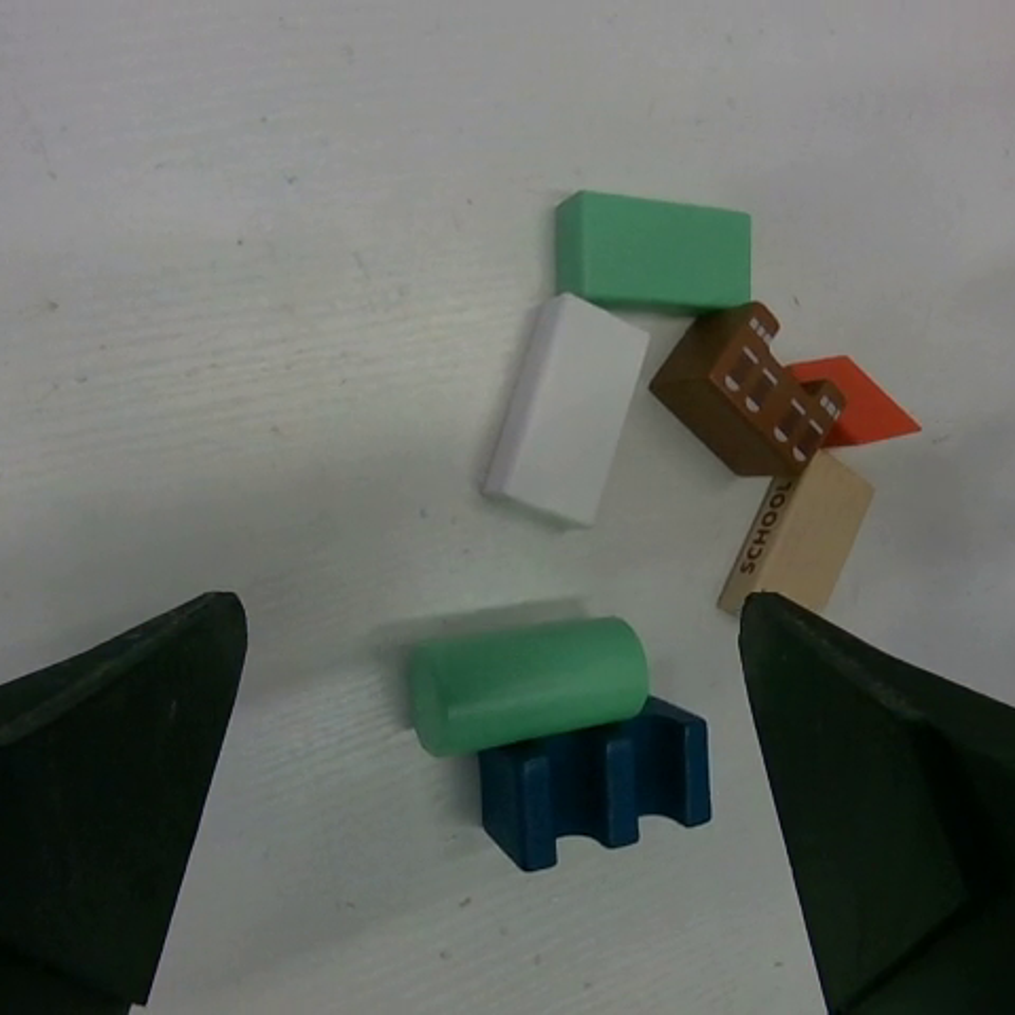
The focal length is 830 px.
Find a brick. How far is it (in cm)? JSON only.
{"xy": [654, 250], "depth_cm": 23.7}
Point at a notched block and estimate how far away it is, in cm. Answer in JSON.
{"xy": [595, 787], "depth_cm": 22.2}
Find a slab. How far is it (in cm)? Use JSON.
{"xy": [567, 409], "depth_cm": 23.1}
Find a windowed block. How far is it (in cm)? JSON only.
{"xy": [739, 385], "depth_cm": 23.3}
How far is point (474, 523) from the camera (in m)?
0.231
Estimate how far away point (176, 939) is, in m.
0.201
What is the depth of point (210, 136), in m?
0.198
